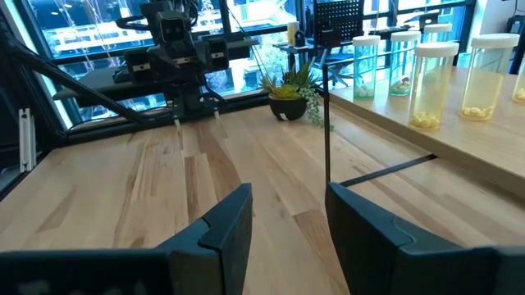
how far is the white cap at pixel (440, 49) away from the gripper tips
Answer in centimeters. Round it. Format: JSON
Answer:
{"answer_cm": 15}
